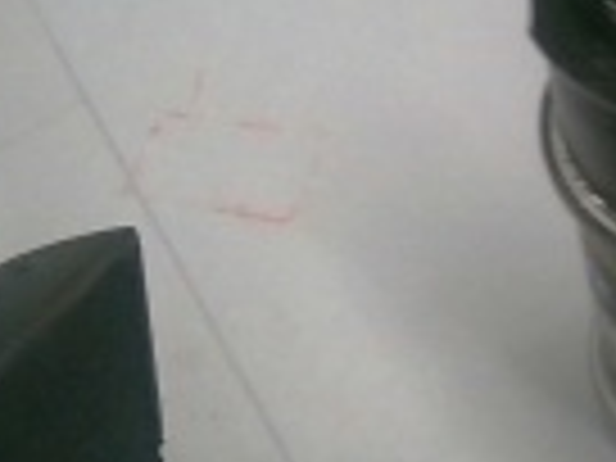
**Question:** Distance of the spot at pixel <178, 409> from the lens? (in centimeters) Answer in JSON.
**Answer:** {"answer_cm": 20.1}

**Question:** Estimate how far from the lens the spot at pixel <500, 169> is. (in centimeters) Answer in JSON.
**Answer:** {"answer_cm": 20.4}

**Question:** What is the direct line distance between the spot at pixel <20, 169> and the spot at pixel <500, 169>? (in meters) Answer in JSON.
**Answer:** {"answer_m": 0.113}

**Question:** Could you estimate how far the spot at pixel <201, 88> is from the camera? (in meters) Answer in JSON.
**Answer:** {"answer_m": 0.243}

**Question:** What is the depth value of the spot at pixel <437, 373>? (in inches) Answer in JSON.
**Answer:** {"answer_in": 7.3}

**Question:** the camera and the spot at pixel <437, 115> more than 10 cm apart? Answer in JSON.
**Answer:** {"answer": true}

